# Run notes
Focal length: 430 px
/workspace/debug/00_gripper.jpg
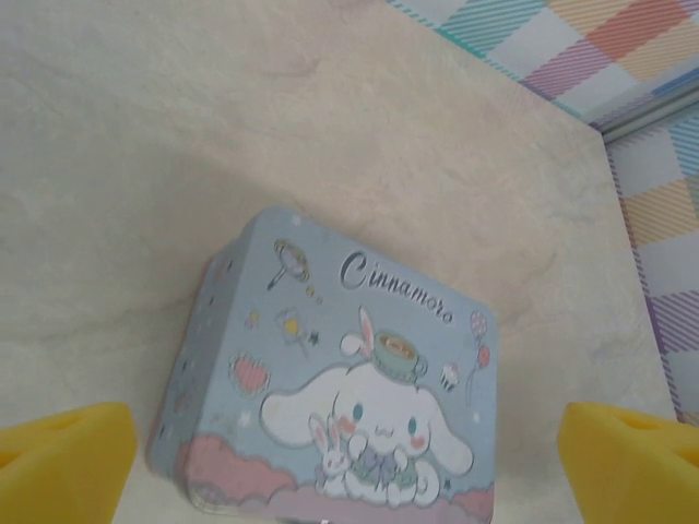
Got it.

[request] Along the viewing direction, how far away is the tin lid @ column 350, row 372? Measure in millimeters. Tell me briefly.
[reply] Looks like 202 mm.
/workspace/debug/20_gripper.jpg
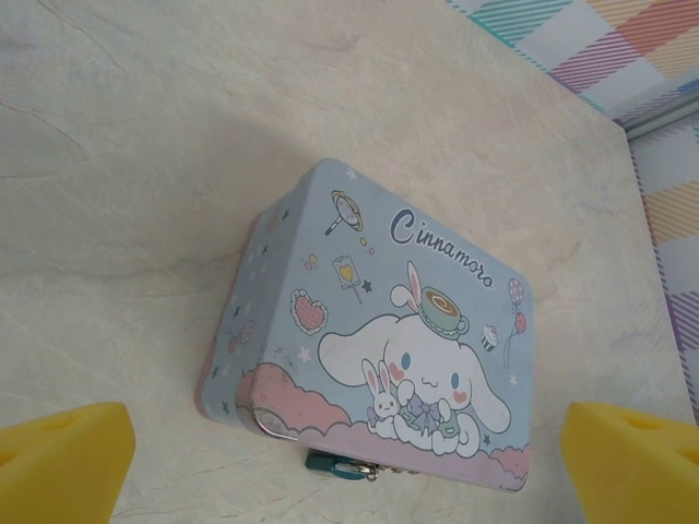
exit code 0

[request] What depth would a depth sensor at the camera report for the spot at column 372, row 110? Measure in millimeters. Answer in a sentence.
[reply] Its depth is about 351 mm.
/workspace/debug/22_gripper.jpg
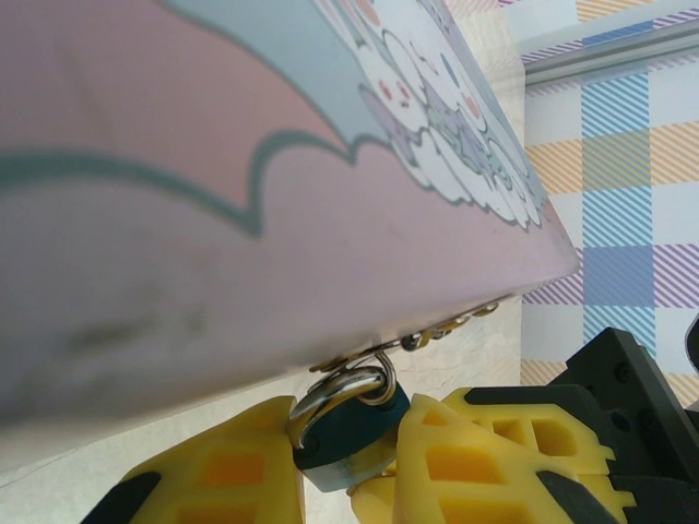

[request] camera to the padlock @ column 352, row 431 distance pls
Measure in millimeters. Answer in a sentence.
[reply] Its depth is about 76 mm.
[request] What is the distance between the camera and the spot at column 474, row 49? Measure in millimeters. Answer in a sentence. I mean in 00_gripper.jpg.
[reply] It's 546 mm away.
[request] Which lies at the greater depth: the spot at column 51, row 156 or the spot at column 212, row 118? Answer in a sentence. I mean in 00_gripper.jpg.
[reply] The spot at column 212, row 118 is the farther one.
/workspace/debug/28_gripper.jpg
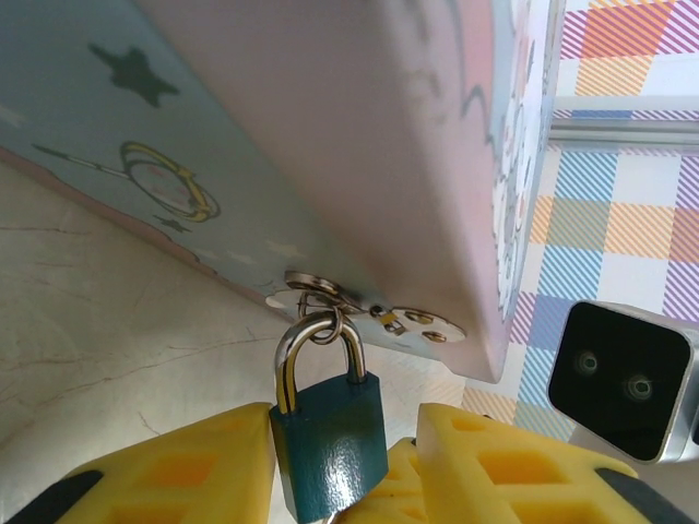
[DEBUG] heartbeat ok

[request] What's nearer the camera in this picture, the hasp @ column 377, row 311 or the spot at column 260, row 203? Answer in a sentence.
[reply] That's the spot at column 260, row 203.
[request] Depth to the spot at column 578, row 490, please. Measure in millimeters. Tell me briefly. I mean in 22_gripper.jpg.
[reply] Around 59 mm.
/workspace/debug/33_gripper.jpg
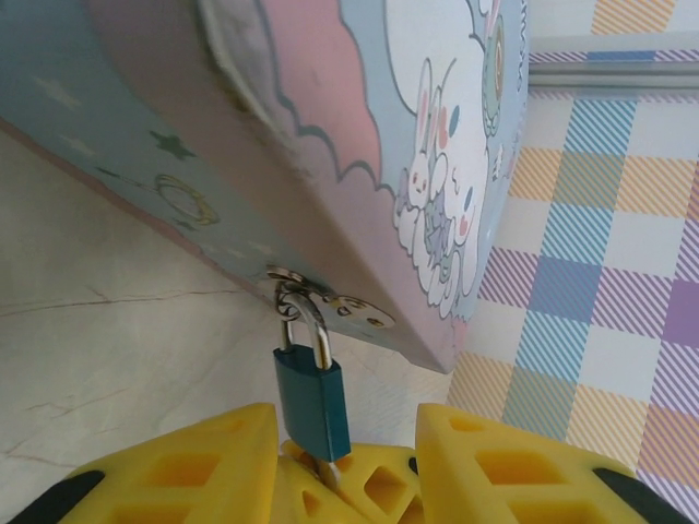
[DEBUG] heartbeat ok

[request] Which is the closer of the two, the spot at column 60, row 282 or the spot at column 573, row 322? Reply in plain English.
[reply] The spot at column 60, row 282, by the look of it.
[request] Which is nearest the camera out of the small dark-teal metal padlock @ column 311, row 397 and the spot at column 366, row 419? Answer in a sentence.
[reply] That's the small dark-teal metal padlock @ column 311, row 397.
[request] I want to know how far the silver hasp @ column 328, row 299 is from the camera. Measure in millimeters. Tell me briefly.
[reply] Roughly 114 mm from the viewpoint.
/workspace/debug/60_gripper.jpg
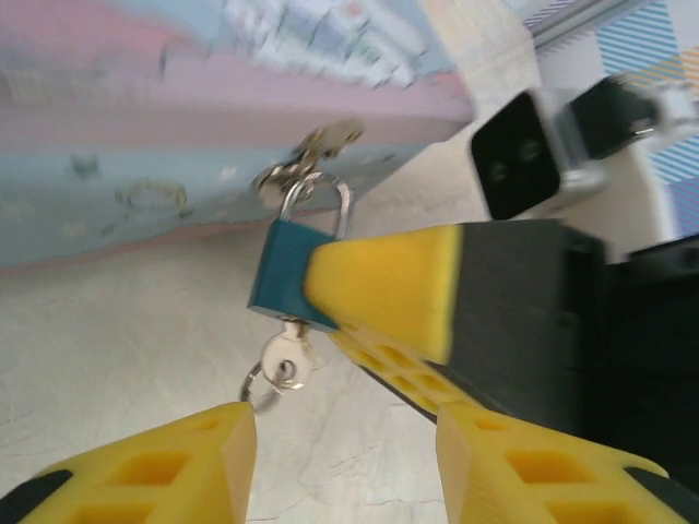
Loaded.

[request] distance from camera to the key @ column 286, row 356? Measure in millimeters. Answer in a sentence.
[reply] It's about 108 mm away.
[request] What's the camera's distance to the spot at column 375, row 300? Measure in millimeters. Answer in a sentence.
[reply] Its depth is about 102 mm.
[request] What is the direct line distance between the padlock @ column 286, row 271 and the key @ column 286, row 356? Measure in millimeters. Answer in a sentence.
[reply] That's roughly 21 mm.
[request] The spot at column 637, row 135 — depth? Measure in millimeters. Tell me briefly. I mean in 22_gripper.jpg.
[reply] Somewhere near 636 mm.
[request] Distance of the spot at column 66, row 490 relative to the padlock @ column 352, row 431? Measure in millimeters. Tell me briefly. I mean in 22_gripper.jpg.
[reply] roughly 95 mm
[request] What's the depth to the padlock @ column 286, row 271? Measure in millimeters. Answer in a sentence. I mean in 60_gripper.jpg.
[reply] It's about 107 mm away.
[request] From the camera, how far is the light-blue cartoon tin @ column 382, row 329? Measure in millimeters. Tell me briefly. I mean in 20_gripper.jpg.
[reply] Around 200 mm.
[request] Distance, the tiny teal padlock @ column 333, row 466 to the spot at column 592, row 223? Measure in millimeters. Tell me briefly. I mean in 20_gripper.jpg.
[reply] approx 486 mm
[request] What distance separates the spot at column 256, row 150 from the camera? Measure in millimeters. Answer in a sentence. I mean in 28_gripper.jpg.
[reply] I'd say 52 mm.
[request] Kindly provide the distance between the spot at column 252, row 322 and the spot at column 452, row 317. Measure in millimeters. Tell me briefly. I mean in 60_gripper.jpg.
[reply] approx 117 mm
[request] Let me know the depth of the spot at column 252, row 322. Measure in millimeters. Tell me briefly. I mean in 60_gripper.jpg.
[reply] 193 mm or so.
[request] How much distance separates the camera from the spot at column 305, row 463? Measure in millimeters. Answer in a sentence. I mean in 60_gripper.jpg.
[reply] That's 198 mm.
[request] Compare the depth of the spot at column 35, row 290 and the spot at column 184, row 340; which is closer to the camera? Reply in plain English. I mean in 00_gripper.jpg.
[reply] The spot at column 35, row 290, by the look of it.
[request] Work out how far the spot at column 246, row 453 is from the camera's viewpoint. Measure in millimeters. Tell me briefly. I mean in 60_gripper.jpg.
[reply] 87 mm, roughly.
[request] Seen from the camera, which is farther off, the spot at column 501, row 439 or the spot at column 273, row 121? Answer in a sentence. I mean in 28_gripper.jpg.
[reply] The spot at column 501, row 439 is deeper.
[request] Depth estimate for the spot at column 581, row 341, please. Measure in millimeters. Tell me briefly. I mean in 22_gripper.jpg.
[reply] Somewhere near 632 mm.
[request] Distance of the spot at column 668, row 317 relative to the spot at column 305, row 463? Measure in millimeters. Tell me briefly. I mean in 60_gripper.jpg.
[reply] Around 157 mm, point to point.
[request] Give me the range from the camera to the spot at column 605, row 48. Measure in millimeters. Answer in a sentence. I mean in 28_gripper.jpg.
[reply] The spot at column 605, row 48 sits about 576 mm away.
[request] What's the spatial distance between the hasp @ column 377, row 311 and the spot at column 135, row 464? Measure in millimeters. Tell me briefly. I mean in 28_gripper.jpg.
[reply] Best guess: 58 mm.
